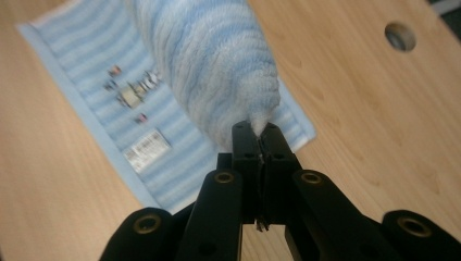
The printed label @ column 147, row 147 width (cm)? Approximately 2.6 cm
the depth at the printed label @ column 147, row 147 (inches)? Approximately 9.6 in
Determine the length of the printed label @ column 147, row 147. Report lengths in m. Approximately 0.042 m
